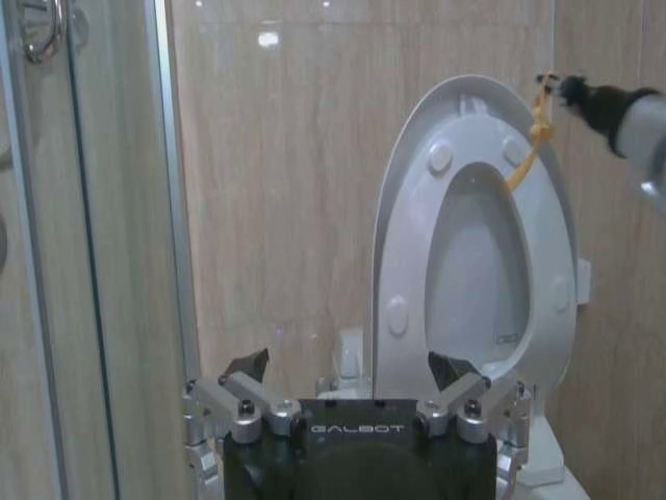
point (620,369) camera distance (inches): 33
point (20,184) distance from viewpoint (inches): 32
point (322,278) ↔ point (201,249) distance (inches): 13
